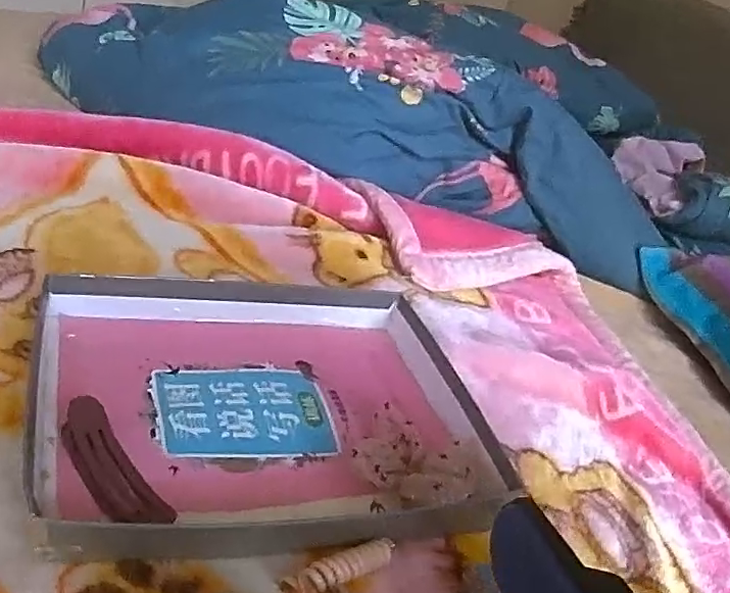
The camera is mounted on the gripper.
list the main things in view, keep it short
shallow box, brownish-red clip, scrunchie, beige ridged item, cartoon blanket, floral duvet

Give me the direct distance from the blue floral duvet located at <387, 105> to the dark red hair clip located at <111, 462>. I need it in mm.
541 millimetres

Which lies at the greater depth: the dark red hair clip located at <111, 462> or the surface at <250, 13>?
The surface at <250, 13>

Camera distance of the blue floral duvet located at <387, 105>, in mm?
733 millimetres

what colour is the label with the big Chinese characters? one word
blue

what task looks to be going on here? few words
sorting hair accessories with a shallow box

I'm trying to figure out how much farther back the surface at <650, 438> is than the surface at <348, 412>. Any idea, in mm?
93 millimetres

